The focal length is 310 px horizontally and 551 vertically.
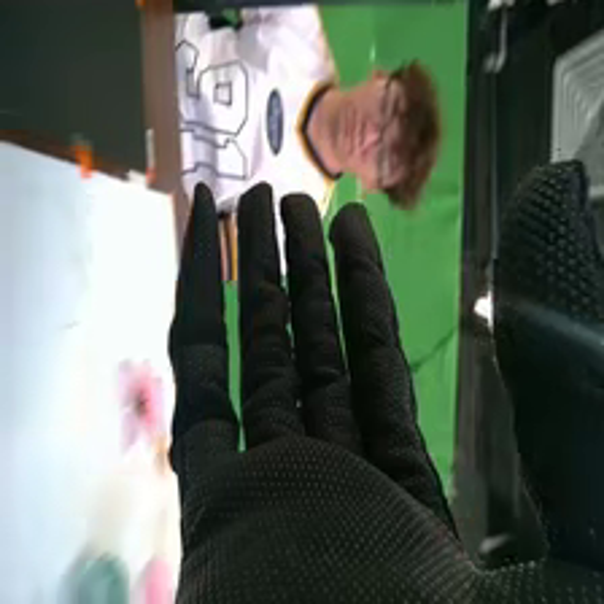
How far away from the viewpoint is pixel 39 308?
0.639 feet

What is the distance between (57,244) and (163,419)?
18.4 cm

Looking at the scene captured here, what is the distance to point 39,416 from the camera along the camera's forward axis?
0.627 feet

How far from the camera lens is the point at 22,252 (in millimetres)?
185

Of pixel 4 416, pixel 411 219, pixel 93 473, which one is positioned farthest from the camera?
pixel 411 219

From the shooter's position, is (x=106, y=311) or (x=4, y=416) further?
(x=106, y=311)

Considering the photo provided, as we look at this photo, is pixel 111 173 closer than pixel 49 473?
No

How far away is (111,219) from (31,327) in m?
0.104

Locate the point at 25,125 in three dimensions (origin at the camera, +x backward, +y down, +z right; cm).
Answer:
(-19.1, -6.2, -17.6)

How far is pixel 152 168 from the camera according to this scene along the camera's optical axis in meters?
0.369

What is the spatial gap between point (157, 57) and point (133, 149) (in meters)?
0.117

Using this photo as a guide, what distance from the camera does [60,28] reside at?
0.224m

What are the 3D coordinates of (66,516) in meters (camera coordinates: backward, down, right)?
(-0.209, 0.084, -0.165)

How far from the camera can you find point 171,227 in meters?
0.424

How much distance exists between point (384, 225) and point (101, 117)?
4.020 ft

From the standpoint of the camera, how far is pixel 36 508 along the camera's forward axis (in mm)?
186

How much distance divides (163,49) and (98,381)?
0.288m

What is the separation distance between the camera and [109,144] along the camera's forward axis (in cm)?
28.0

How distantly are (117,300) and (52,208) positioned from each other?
81 mm

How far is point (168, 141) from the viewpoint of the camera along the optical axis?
16.76 inches

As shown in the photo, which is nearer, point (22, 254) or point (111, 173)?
point (22, 254)

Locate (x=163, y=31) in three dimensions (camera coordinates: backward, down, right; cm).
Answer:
(-42.1, -21.1, -19.7)

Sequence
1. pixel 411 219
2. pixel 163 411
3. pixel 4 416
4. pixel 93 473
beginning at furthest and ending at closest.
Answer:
pixel 411 219
pixel 163 411
pixel 93 473
pixel 4 416
